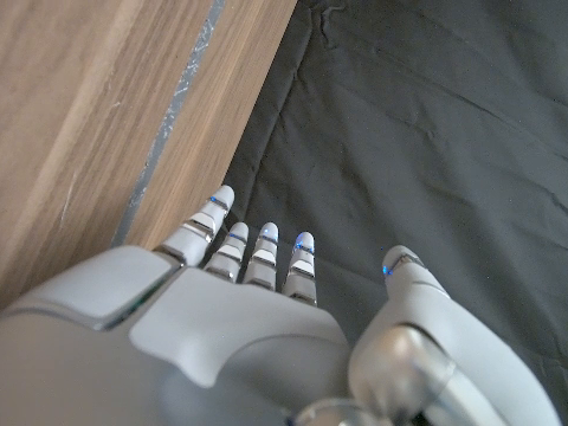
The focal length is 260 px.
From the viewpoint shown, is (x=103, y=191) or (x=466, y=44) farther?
(x=466, y=44)

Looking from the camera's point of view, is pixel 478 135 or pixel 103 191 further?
pixel 478 135

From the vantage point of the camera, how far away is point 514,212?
50.8 centimetres

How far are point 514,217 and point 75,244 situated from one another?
67.2 cm

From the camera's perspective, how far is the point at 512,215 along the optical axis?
50.7cm

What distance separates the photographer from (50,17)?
0.104 metres

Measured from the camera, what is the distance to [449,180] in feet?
1.655

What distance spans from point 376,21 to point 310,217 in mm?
375

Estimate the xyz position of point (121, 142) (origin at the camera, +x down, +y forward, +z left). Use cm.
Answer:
(-4.1, 16.9, 10.3)

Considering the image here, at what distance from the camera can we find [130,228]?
0.726 ft

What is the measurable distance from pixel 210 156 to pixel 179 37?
0.169 metres

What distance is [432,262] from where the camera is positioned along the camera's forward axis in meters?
0.492

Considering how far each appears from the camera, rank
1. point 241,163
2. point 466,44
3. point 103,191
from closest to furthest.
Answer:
point 103,191
point 241,163
point 466,44

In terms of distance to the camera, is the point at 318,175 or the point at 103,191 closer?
the point at 103,191

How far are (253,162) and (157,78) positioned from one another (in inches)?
11.69

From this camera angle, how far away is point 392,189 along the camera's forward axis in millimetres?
496

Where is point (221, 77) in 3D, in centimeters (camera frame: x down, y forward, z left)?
(-13.4, 28.8, 6.7)

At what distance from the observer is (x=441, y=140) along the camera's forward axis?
1.669 ft

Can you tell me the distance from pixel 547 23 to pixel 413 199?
433 millimetres

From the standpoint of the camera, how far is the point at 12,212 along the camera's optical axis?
0.117 m

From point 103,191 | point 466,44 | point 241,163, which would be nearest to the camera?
point 103,191

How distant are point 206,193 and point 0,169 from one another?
28.3 centimetres

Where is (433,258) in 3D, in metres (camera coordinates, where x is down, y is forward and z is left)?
(0.080, 0.492, -0.284)
